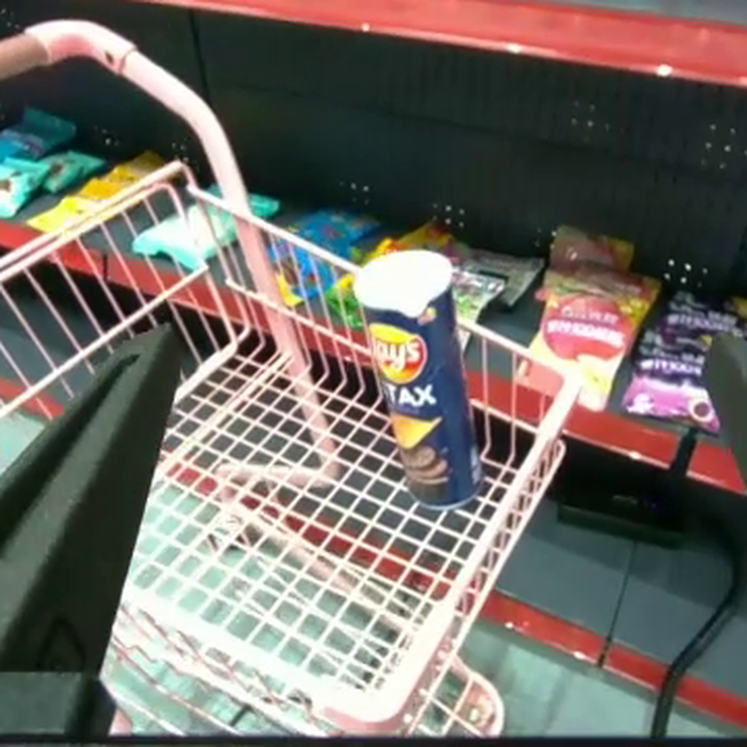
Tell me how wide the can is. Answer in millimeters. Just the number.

58

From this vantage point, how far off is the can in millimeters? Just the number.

479

